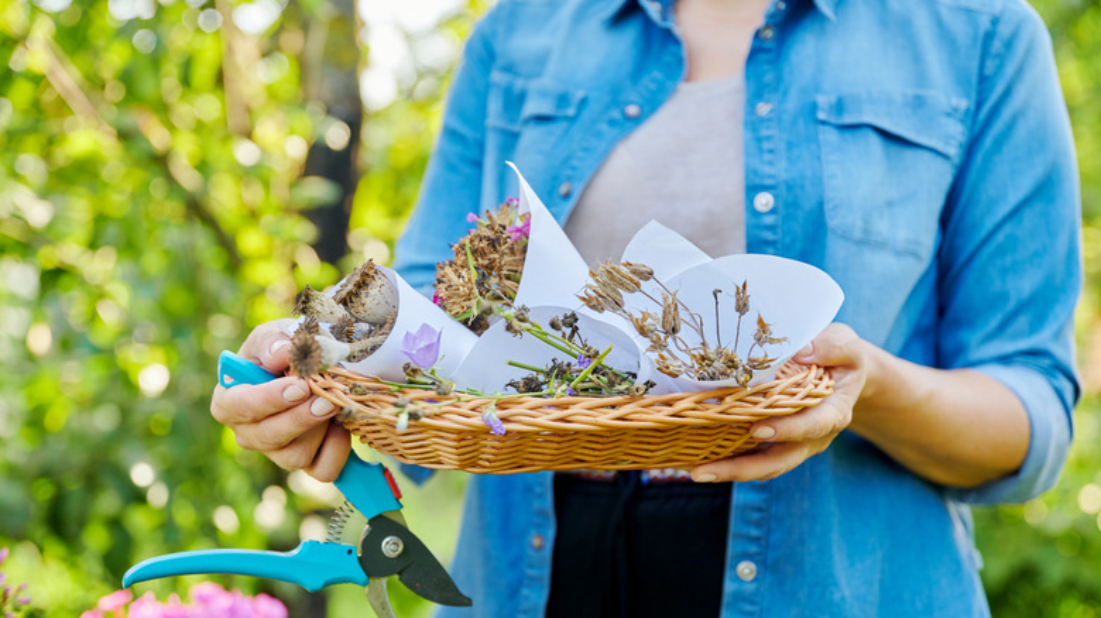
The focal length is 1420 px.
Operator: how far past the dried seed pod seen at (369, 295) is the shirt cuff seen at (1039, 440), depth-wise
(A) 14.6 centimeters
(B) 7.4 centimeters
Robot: A
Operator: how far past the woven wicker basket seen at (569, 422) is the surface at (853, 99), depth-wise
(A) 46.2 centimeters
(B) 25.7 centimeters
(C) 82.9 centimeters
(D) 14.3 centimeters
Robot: B
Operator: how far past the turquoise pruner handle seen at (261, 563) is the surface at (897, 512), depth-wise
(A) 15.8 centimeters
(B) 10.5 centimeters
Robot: A
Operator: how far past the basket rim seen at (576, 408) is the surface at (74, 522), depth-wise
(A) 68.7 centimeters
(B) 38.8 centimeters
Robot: A
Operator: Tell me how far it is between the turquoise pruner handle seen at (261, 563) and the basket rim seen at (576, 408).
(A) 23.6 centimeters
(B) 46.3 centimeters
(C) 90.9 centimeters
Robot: A
